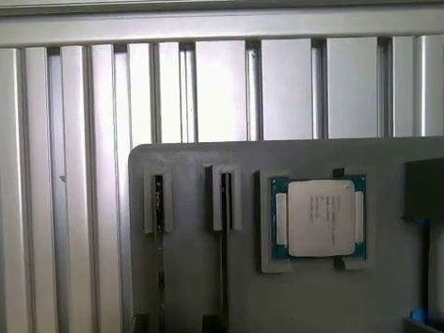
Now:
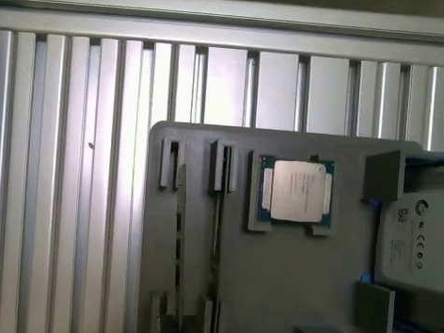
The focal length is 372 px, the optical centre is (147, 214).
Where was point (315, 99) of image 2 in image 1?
[335, 93]
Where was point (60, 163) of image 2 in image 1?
[27, 204]
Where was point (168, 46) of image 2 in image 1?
[145, 46]
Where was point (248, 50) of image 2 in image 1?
[246, 39]
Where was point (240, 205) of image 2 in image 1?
[250, 239]
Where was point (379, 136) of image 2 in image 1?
[422, 132]
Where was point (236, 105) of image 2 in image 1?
[237, 111]
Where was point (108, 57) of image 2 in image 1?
[72, 69]
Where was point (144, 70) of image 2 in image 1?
[118, 79]
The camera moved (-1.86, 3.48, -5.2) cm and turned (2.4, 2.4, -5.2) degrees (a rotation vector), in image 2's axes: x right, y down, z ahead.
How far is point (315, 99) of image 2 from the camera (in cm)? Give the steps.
In image 1: (335, 93)
Lens distortion: small
Corrected for the turn = (335, 93) rotated by (-2.4, -2.4, 5.2) degrees = (323, 128)
Shift in y = 128 - 99 = 29 px
Pixels from centre = 128 - 214 = -86 px
Depth = (focal length * move down - pixels from centre * move ahead) / shift = (372 * 3.48 - (-86) * (-5.2)) / 29 = (1294.56 - 447.2) / 29 = 847.36 / 29 = 29.2 cm
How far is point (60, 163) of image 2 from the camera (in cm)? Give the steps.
In image 1: (27, 204)
Lens distortion: small
Corrected for the turn = (27, 204) rotated by (-2.4, -2.4, 5.2) degrees = (10, 208)
Shift in x = 10 - 60 = -50 px
Pixels from centre = 10 - 147 = -137 px
Depth = (focal length * move right - pixels from centre * move ahead) / shift = (372 * (-1.86) - (-137) * (-5.2)) / (-50) = (-691.92 - 712.4) / (-50) = -1404.32 / (-50) = 28.1 cm
